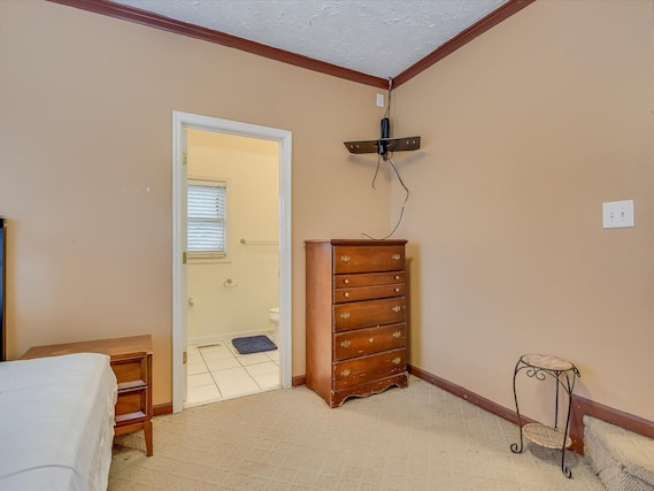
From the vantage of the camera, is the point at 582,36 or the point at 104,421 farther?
the point at 582,36

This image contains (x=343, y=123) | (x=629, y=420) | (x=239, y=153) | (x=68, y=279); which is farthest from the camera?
(x=239, y=153)

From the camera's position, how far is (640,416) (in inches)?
58.2

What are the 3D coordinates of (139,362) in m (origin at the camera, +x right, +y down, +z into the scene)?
(-0.98, 0.62, 1.74)

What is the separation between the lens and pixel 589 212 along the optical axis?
1.67 metres

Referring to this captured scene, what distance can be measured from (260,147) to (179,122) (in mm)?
1824

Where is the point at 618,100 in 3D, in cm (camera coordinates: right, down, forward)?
(140, -69, 155)

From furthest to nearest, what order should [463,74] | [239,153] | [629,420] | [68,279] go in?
1. [239,153]
2. [463,74]
3. [68,279]
4. [629,420]

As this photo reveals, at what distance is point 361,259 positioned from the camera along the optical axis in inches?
93.1

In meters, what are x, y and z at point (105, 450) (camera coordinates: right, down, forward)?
(-0.78, 0.72, 1.16)

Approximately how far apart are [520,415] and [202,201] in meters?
3.65

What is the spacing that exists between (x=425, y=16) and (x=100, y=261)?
8.47ft

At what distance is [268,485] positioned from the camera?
152cm

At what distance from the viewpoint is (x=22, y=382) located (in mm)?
1136

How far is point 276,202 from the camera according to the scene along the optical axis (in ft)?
14.0

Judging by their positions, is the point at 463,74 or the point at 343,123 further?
the point at 343,123

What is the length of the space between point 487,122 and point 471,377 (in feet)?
5.73

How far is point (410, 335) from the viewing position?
2.84 metres

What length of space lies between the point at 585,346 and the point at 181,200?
253cm

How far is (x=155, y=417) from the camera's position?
83.8 inches

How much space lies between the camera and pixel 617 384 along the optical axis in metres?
1.56

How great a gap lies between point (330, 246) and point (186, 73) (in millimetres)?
1543

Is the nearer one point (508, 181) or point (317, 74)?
point (508, 181)
